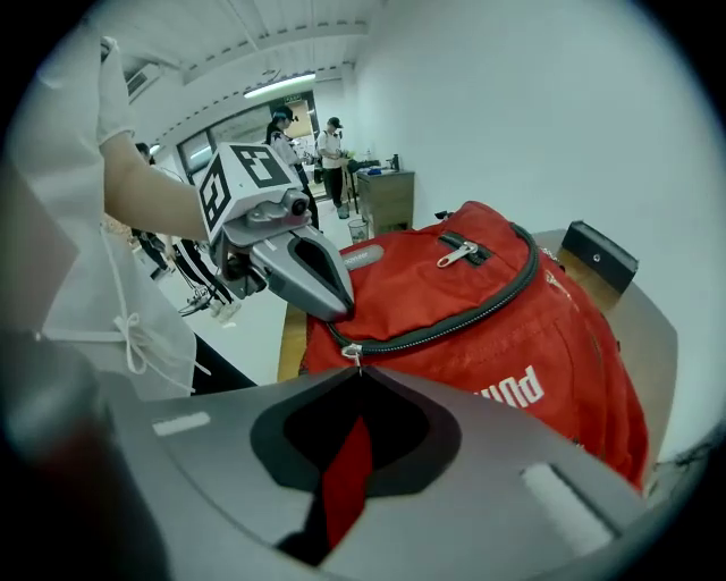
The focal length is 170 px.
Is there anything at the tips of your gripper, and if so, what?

My gripper's tips are at a metal zipper pull, which they seem to be holding.

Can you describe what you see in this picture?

A red backpack lies on a table in a white room, with my gripper in front of it, another grey gripper with a marker cube reaching over the bag, and people standing in the background.

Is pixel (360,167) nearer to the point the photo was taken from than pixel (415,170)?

no

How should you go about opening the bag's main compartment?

I should pull the zipper smoothly along its curved track while the fabric is held steady.

